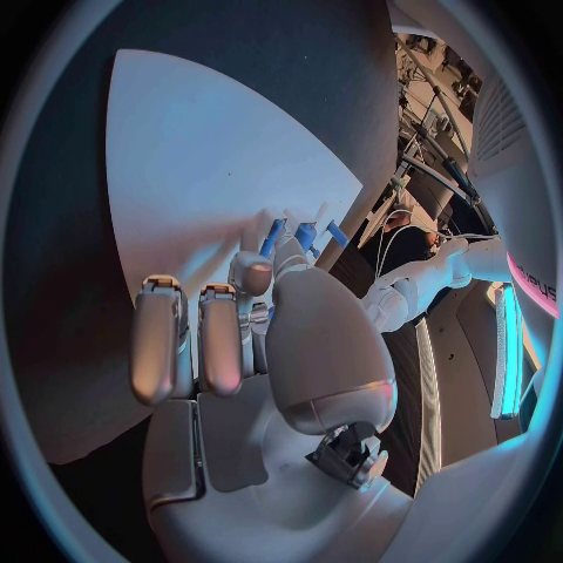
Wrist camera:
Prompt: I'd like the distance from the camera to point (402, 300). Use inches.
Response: It's roughly 11.6 in from the lens.

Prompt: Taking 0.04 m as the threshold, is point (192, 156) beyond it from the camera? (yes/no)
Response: Yes

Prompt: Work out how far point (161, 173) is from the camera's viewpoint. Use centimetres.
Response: Close to 5.6 cm.

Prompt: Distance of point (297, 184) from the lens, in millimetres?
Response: 141 mm from the camera.

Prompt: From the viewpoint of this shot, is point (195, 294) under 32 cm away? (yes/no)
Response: Yes

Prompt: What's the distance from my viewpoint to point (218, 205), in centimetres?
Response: 9.6 cm or so.

